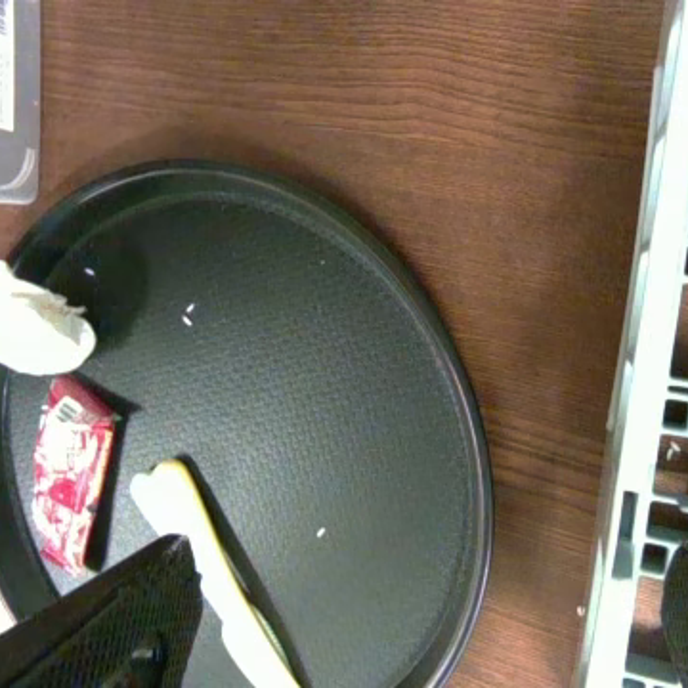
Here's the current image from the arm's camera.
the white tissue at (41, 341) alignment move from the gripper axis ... Left 22.9 cm / down 7.7 cm
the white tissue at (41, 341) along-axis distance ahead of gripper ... 25.2 cm
